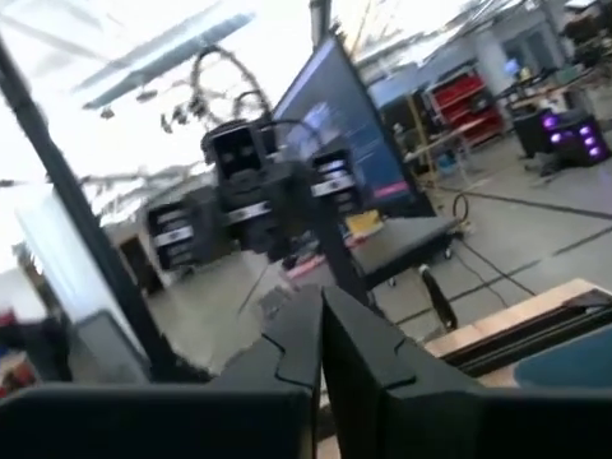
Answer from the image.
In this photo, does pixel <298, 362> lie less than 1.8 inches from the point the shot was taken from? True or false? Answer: false
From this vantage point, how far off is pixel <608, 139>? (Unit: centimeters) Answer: 481.4
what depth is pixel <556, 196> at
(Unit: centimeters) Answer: 405.3
